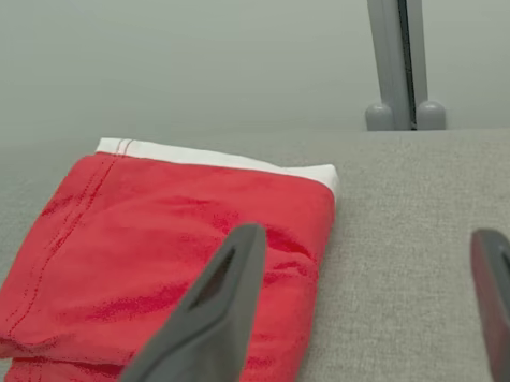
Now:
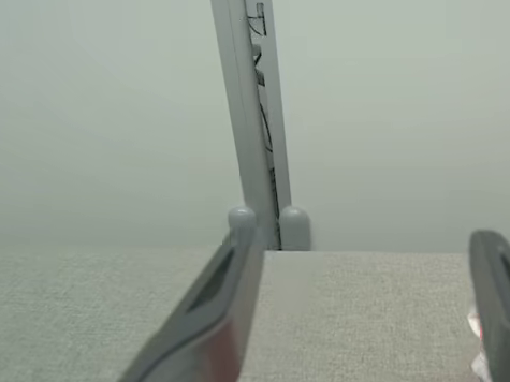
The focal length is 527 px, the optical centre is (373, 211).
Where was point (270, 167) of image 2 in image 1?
[405, 63]
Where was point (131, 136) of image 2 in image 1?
[272, 39]
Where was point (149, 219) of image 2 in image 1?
[290, 122]
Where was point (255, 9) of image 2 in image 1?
out of view
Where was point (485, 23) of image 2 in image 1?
out of view
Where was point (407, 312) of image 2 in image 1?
out of view
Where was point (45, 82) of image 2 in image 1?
out of view
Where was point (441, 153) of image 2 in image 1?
out of view
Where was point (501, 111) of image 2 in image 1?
out of view
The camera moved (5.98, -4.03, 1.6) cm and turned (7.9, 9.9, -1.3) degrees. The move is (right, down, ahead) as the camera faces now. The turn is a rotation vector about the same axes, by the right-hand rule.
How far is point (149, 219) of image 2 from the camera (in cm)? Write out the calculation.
Same point in image 1: (290, 122)
Lens distortion: small
With the camera's turn undone = (290, 122) rotated by (-7.9, -9.9, 1.3) degrees = (196, 190)
Shift in x = 196 - 149 = 47 px
Pixels from centre = 196 - 373 = -177 px
Depth = (focal length * move right - pixels from centre * move ahead) / shift = (527 * 5.98 - (-177) * 1.6) / 47 = (3151.46 - (-283.2)) / 47 = 3434.66 / 47 = 73.1 cm
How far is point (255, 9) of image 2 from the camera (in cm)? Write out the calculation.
Same point in image 1: out of view, so can't triangulate
Estimated depth ~ 57.9 cm
